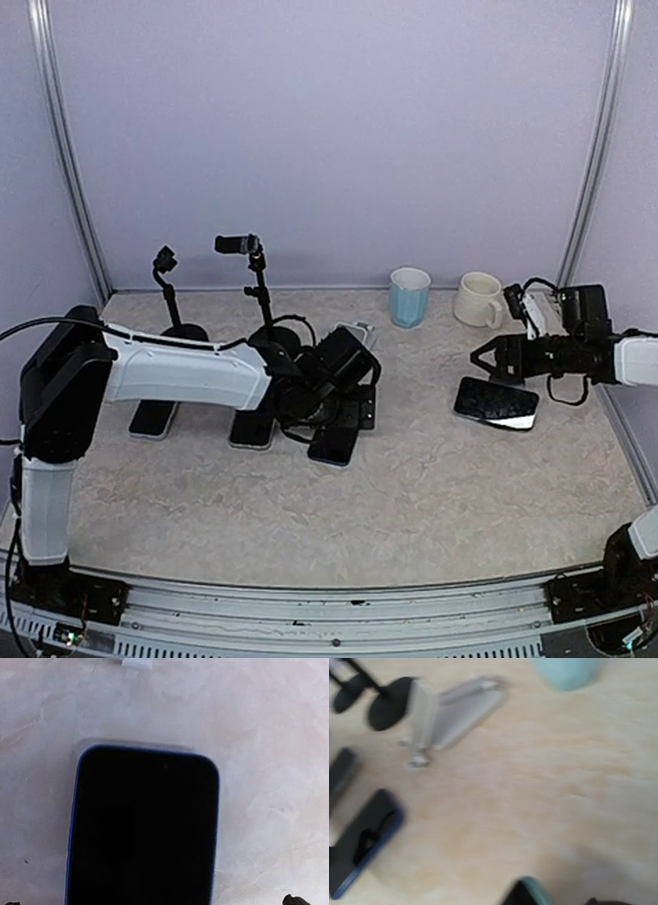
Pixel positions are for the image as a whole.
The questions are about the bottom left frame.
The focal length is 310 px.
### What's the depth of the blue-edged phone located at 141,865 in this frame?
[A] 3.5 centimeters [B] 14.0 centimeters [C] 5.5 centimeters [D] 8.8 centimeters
[B] 14.0 centimeters

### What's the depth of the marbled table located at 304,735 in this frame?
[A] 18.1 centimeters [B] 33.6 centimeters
[A] 18.1 centimeters

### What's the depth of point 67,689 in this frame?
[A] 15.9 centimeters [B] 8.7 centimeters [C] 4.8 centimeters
[A] 15.9 centimeters

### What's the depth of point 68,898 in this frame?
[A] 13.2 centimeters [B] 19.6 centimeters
[A] 13.2 centimeters

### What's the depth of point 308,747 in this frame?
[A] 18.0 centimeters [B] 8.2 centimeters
[A] 18.0 centimeters

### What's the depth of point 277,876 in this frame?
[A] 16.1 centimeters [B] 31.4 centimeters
[A] 16.1 centimeters

